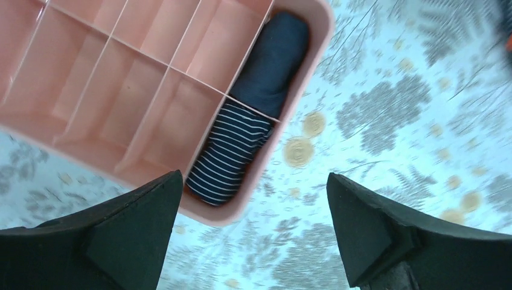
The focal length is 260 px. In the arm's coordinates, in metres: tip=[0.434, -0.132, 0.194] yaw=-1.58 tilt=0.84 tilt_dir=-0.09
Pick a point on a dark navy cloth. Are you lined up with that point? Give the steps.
Dark navy cloth: pixel (278, 52)
Spot straight below the gripper: (244, 162)
Error right in the picture ≈ 0.033 m
Error up in the picture ≈ 0.110 m
Picture right, in the arm's axes = (cos(yaw), sin(yaw)) = (cos(-1.58), sin(-1.58)) = (-0.009, -1.000)
Picture up, in the arm's axes = (-sin(yaw), cos(yaw)) = (1.000, -0.009)
Move = error right · picture right + error up · picture up = 0.033 · (-0.009, -1.000) + 0.110 · (1.000, -0.009) = (0.110, -0.034) m
New position = tip + move = (0.434, -0.132) + (0.110, -0.034) = (0.544, -0.166) m
Distance to move = √(0.110² + (-0.034)²) = 0.115 m
Lined up (within 0.02 m)? 0.115 ≥ 0.02, so no
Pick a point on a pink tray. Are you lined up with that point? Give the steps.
Pink tray: pixel (119, 67)
Spot straight below the gripper: (244, 162)
Error right in the picture ≈ -0.138 m
Error up in the picture ≈ 0.103 m
Picture right, in the arm's axes = (cos(yaw), sin(yaw)) = (cos(-1.58), sin(-1.58)) = (-0.009, -1.000)
Picture up, in the arm's axes = (-sin(yaw), cos(yaw)) = (1.000, -0.009)
Move = error right · picture right + error up · picture up = -0.138 · (-0.009, -1.000) + 0.103 · (1.000, -0.009) = (0.104, 0.137) m
New position = tip + move = (0.434, -0.132) + (0.104, 0.137) = (0.538, 0.005) m
Distance to move = √(0.104² + 0.137²) = 0.172 m
Lined up (within 0.02 m)? 0.172 ≥ 0.02, so no
